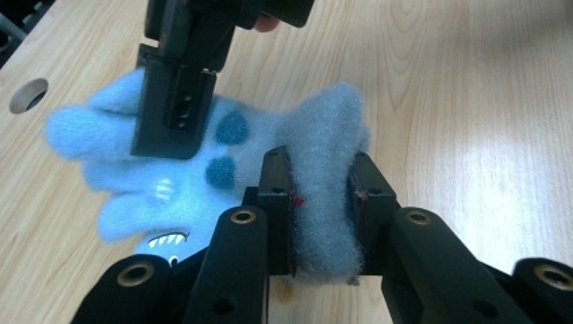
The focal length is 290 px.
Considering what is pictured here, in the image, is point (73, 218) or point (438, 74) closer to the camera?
point (438, 74)

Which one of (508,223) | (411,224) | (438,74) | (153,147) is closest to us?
(411,224)

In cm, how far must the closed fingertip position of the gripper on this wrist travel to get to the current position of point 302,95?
13.4

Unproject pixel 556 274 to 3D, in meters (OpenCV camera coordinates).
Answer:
(0.053, 0.022, 0.057)

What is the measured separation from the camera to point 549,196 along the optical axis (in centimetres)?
16.0

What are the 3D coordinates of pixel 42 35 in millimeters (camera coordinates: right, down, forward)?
(-324, -168, 387)

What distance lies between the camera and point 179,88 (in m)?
0.09

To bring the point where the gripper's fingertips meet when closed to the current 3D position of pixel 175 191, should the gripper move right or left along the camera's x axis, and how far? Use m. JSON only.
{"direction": "left", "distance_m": 0.050}

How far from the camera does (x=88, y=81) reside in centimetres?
31.4

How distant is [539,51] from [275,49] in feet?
0.65

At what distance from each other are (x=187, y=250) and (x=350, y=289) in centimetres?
10.3

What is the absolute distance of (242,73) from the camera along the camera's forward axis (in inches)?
10.25

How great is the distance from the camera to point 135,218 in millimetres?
108

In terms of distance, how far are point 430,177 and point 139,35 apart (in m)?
0.33

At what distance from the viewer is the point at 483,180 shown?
172 mm

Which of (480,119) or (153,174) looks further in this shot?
(480,119)

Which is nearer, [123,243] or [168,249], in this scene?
[168,249]

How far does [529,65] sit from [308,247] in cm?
22.0

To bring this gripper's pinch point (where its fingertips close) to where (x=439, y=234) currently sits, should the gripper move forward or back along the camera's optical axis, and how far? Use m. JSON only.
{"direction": "back", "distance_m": 0.051}

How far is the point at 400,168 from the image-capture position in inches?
7.39

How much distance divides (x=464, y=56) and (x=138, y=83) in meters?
0.22

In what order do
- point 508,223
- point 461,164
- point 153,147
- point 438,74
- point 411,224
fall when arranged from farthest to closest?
point 438,74
point 461,164
point 508,223
point 153,147
point 411,224

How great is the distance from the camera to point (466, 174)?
176mm

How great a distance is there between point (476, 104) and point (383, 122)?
2.40 inches

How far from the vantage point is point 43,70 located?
1.135ft

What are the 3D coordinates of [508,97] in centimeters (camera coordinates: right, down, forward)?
(14.6, -4.2, 19.1)

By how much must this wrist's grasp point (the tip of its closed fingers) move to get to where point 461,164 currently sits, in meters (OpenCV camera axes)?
(0.098, -0.006, 0.066)
